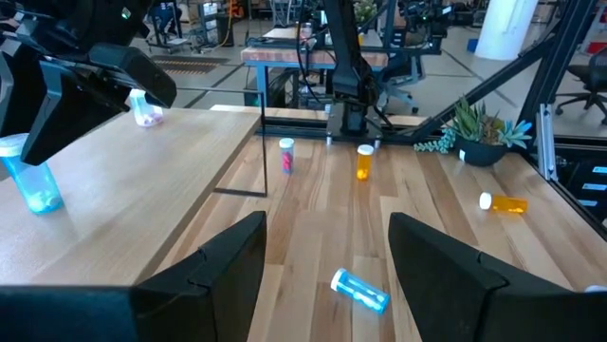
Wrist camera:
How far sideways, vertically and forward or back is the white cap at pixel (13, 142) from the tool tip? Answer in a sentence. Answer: You'd move 9.0 inches to the left, 0.0 inches up and 4.9 inches forward.
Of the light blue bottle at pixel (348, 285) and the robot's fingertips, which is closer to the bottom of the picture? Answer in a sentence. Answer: The light blue bottle at pixel (348, 285) is closer to the bottom edge than the robot's fingertips.
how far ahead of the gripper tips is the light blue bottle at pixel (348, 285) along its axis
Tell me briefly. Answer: About 7.5 inches along the axis.
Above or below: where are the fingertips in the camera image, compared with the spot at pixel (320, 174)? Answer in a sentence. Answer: In the camera image, the fingertips are below the spot at pixel (320, 174).
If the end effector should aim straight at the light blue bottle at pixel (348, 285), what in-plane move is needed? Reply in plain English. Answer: 1.5 inches to the right and 7.3 inches down, then it's aligned.
